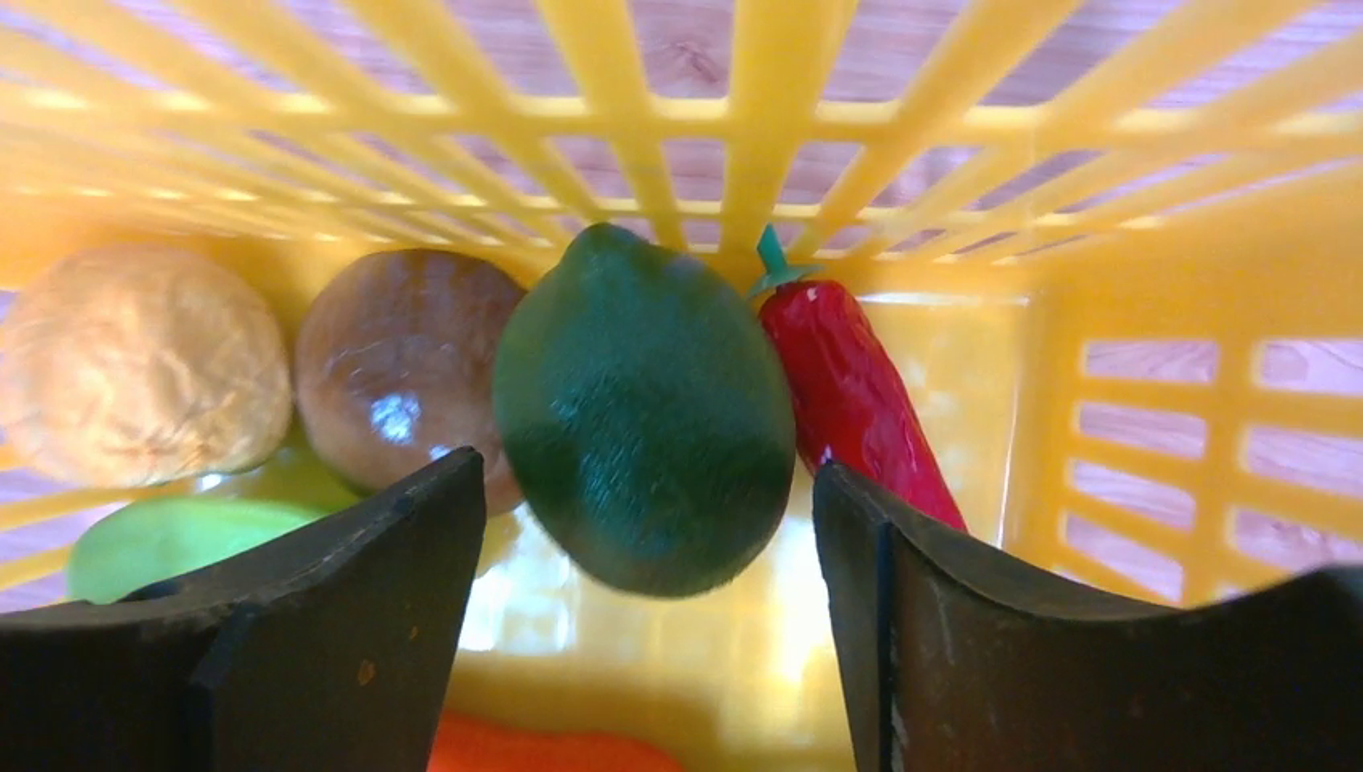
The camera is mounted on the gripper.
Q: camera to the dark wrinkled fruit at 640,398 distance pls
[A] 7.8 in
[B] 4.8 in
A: [B] 4.8 in
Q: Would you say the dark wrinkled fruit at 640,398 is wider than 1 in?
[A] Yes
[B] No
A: [A] Yes
